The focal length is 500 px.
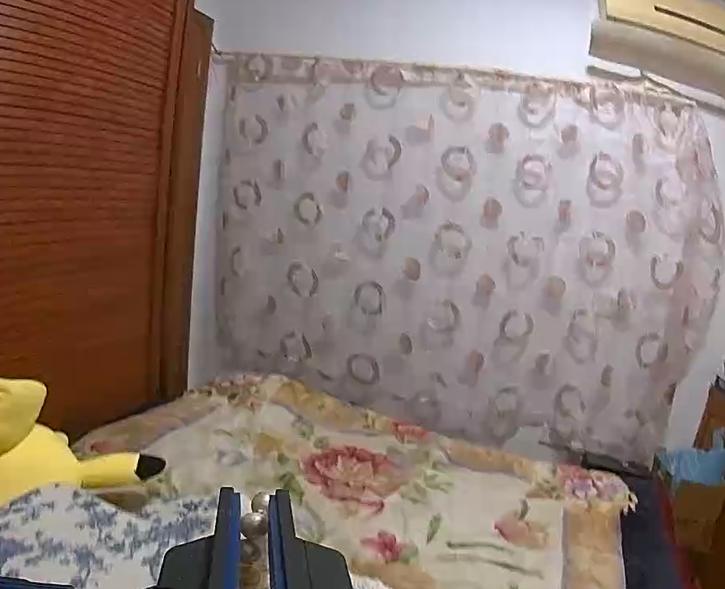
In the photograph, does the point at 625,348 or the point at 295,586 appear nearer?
the point at 295,586

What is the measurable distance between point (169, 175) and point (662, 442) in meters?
2.166

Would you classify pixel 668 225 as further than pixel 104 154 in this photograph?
Yes

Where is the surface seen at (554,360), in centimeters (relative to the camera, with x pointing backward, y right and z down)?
(-201.6, 82.5, 24.7)

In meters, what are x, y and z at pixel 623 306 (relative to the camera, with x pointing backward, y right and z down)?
(-1.898, 1.103, 0.002)

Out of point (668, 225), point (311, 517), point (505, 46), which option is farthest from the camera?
point (505, 46)

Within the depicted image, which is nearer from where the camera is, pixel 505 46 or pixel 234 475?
pixel 234 475

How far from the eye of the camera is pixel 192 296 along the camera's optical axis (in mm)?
2343

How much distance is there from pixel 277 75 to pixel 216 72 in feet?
1.108

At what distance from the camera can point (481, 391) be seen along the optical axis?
6.946 feet

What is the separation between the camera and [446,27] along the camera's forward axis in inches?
79.66

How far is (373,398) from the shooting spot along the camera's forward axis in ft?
7.413

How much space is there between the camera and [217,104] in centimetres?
231.4

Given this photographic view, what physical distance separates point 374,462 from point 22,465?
0.878m

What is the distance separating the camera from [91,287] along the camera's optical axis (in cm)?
111.4

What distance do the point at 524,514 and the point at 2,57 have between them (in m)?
1.549

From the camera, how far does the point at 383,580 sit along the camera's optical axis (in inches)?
30.97

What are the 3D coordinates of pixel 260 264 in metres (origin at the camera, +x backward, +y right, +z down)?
(-2.345, -0.479, -0.148)

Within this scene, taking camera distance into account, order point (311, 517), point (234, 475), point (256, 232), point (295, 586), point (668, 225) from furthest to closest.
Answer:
point (256, 232) > point (668, 225) > point (234, 475) > point (311, 517) > point (295, 586)

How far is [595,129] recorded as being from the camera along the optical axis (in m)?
1.879

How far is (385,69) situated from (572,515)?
187.5 centimetres

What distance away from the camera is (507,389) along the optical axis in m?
2.088

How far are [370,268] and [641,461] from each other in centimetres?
149.3
